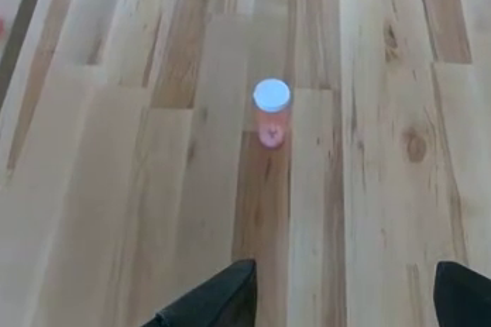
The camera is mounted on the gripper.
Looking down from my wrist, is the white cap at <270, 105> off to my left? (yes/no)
yes
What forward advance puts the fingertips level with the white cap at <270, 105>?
9.7in
